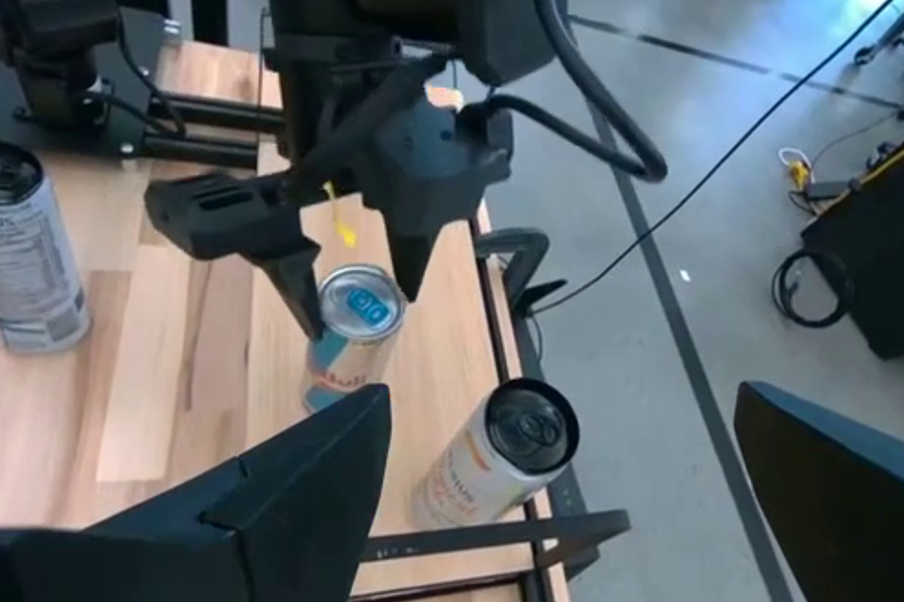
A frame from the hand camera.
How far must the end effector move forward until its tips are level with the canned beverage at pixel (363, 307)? 9 inches
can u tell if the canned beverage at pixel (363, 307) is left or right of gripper left
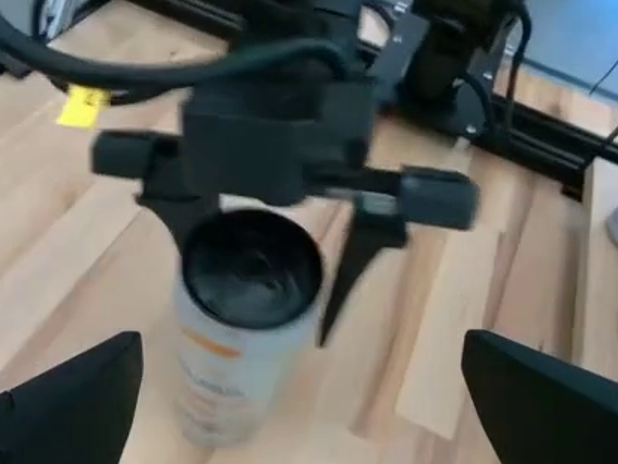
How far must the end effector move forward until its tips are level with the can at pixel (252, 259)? 4 inches
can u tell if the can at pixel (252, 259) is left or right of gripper left
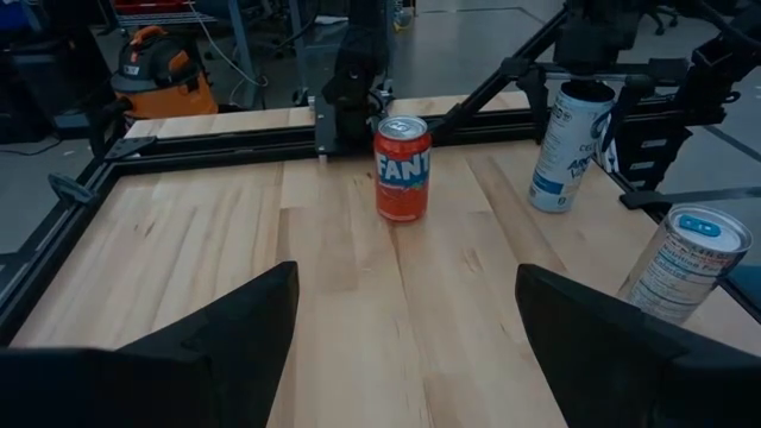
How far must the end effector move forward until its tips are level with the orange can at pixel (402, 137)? 13 inches
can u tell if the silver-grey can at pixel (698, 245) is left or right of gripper right
